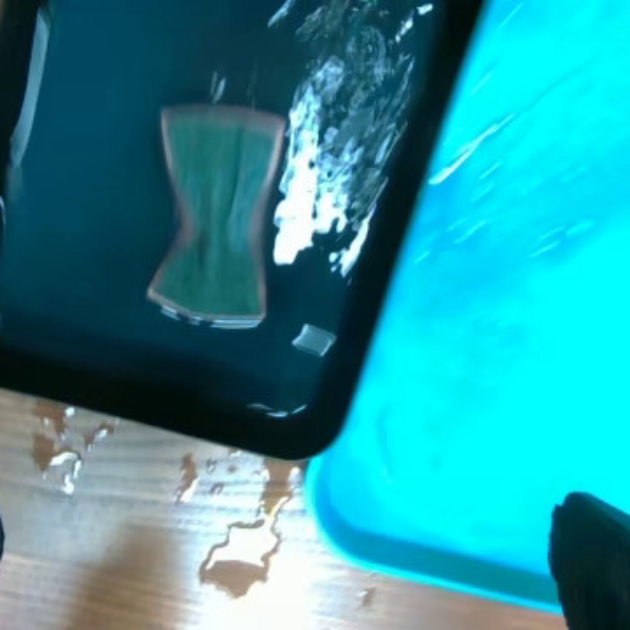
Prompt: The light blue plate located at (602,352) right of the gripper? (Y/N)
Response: Y

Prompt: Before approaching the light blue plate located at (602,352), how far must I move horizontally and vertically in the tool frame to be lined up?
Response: right by 0.175 metres, down by 0.079 metres

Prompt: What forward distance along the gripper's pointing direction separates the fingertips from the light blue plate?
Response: 0.195 metres

